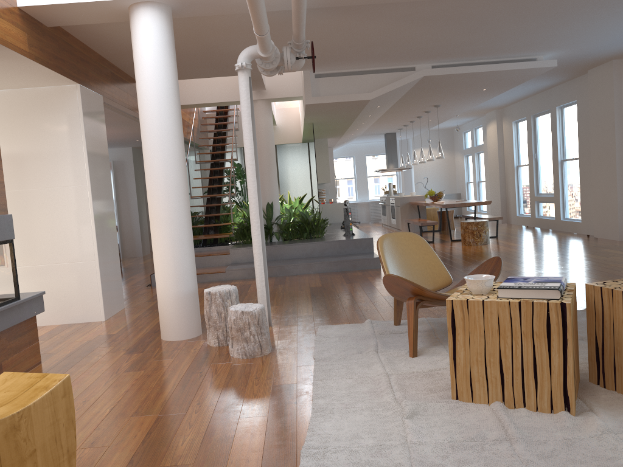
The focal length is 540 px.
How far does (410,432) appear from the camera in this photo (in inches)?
91.8

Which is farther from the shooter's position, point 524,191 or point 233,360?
point 524,191

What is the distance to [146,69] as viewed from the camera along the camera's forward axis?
4122 millimetres

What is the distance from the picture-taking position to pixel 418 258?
4050 mm

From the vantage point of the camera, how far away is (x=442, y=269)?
401 cm

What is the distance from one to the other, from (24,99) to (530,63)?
6.13 metres

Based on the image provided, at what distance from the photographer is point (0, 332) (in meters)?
3.44

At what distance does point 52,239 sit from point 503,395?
435 centimetres

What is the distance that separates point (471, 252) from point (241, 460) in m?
6.61

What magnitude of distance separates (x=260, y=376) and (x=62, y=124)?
3.33 metres

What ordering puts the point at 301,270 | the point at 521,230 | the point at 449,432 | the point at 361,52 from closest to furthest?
the point at 449,432
the point at 361,52
the point at 301,270
the point at 521,230

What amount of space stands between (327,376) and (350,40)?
13.2 feet

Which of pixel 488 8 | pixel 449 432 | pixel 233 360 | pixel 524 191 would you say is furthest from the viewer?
pixel 524 191

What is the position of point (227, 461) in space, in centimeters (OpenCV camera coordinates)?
(-35, 95, 224)

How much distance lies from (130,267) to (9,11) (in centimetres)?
628

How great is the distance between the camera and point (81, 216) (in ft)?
17.0

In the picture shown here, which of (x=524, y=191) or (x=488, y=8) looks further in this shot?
(x=524, y=191)

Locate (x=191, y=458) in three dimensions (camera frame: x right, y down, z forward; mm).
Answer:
(-511, 958, 2293)

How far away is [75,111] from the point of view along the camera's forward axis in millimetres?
5100

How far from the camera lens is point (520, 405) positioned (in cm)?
251

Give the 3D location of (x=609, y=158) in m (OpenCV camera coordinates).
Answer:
(4.58, -1.16, 8.30)

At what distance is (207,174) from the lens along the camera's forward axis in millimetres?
12592

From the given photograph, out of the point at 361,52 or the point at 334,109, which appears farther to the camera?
the point at 334,109
